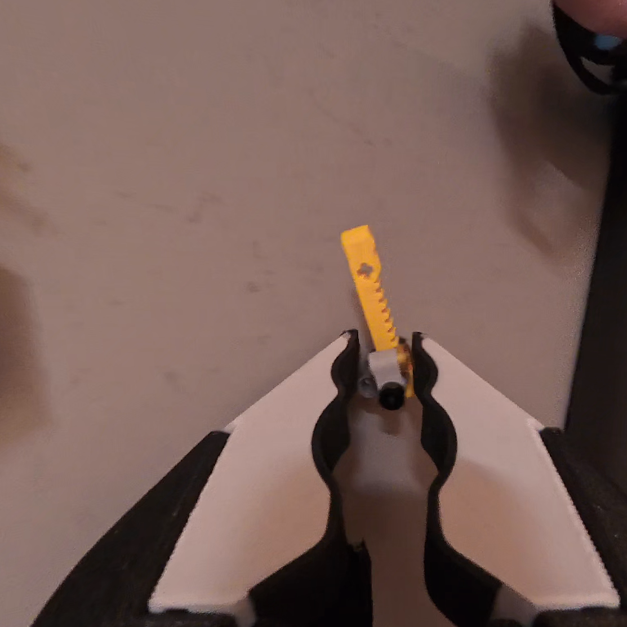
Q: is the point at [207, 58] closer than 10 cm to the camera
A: no
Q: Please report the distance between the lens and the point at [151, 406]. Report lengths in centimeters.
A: 13.1 cm from the camera.
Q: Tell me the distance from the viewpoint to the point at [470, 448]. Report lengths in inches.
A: 3.3 in from the camera.
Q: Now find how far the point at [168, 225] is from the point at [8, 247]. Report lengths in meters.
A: Estimated: 0.039 m.
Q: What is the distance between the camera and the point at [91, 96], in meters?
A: Roughly 0.157 m from the viewpoint.
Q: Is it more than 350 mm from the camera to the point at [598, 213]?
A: no
